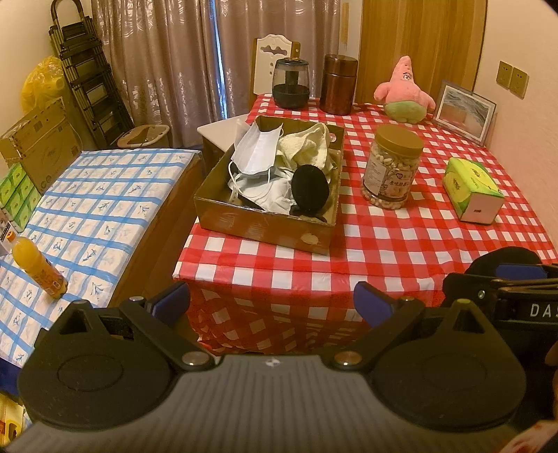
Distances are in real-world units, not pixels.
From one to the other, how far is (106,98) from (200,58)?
0.940 m

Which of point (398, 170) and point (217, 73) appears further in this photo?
point (217, 73)

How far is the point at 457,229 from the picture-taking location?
0.410 meters

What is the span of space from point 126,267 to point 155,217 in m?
0.227

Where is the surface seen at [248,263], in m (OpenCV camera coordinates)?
(-0.035, 0.062, 0.373)

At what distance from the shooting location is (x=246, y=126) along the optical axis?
519 mm

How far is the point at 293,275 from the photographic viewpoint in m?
0.358

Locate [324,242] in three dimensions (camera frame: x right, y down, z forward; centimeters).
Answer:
(7.4, 3.1, 36.6)

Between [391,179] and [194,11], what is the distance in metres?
1.745

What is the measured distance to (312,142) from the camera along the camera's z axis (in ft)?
1.517

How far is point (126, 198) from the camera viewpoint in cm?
91.5

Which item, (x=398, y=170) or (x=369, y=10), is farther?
(x=369, y=10)

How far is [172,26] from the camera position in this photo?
1.354 metres

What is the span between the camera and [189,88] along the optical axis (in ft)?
5.629

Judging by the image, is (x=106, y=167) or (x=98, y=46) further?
(x=98, y=46)

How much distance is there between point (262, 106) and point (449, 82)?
680mm

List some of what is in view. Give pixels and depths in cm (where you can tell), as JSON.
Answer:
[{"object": "orange bottle", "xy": [37, 268]}, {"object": "cream cloth", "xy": [307, 144], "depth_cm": 44.8}, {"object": "cardboard box", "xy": [258, 223], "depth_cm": 37.7}, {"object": "red checked table", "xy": [383, 236], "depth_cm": 41.4}, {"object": "black cap", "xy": [506, 258]}, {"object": "pink star plush", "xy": [404, 92], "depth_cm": 68.6}]

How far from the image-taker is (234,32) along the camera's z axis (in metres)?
1.403
